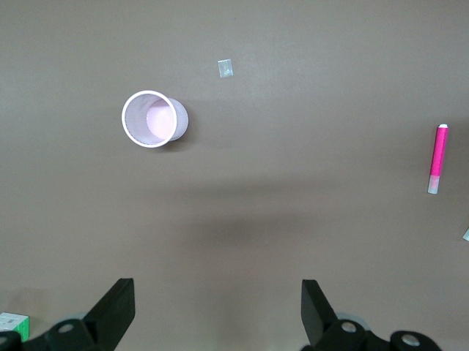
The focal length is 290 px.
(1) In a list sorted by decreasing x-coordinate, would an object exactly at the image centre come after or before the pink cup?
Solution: Before.
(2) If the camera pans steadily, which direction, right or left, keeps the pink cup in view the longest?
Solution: Left.
